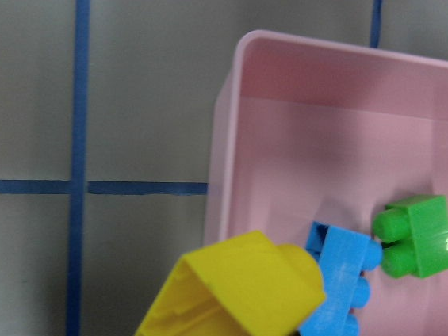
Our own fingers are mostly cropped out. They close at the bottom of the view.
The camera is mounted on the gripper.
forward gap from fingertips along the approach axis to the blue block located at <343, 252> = 4.6 inches
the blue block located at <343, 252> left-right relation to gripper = right
